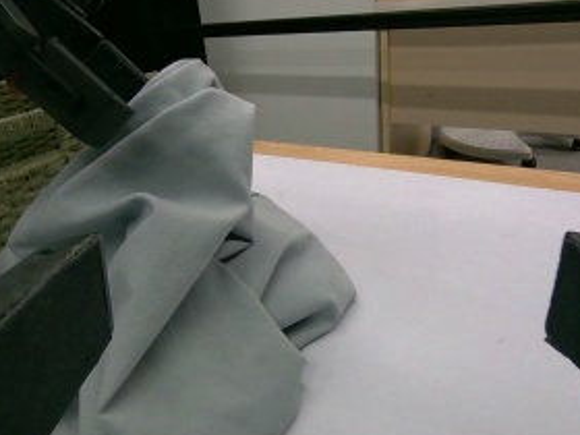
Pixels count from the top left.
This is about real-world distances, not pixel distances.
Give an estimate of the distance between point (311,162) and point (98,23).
1360 mm.
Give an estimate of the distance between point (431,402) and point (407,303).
80 mm.
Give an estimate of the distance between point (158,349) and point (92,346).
135 mm.
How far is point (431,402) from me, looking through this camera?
231 mm.
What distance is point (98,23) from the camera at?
1544 mm.
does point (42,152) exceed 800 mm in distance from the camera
No.
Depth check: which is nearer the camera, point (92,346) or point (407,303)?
Point (92,346).
